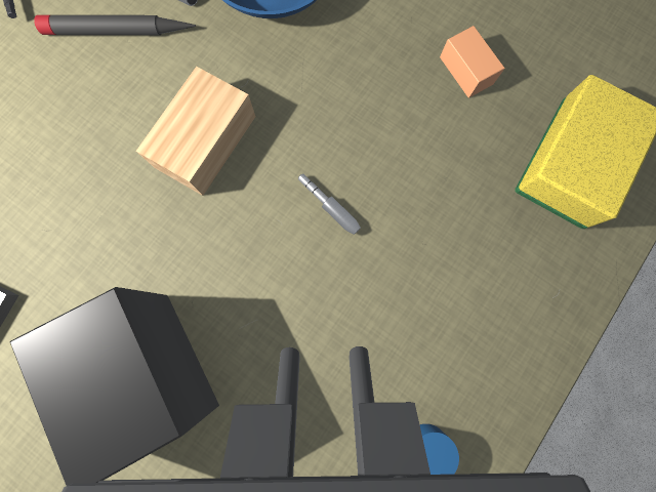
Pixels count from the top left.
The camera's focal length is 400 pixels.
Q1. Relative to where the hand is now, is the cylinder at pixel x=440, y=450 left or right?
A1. Right

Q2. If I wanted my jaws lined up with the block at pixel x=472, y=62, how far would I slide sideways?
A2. 12.0 cm right

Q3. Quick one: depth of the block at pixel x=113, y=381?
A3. 21.7 cm

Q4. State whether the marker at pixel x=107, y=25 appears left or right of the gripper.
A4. Left

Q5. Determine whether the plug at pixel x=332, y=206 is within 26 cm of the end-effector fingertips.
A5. Yes

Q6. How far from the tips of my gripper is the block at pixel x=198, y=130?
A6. 21.7 cm

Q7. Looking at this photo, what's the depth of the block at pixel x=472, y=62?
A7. 31.7 cm

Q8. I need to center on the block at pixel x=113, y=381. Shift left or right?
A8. Left

